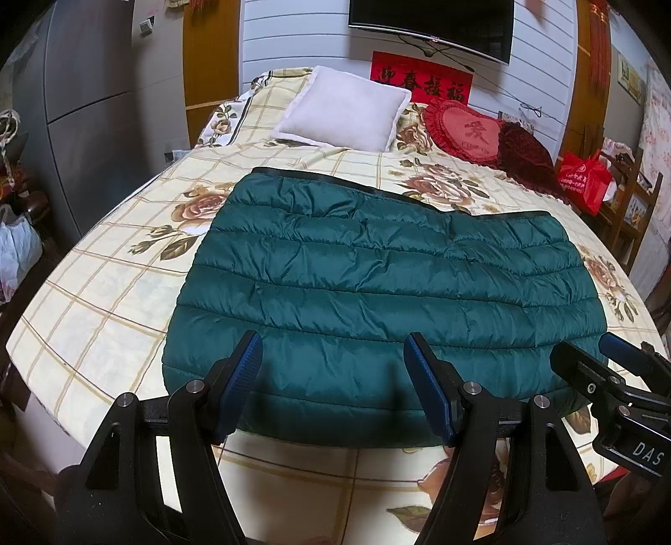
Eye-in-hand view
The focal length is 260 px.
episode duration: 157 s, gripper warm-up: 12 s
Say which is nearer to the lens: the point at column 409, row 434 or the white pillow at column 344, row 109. the point at column 409, row 434
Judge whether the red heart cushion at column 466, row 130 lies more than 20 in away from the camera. yes
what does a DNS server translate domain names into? IP addresses
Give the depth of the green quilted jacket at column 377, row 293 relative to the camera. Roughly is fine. 7 in
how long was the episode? The episode was 157 s long.
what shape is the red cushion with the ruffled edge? It looks heart-shaped.
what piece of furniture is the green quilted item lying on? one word Bed
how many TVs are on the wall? There is one TV on the wall.
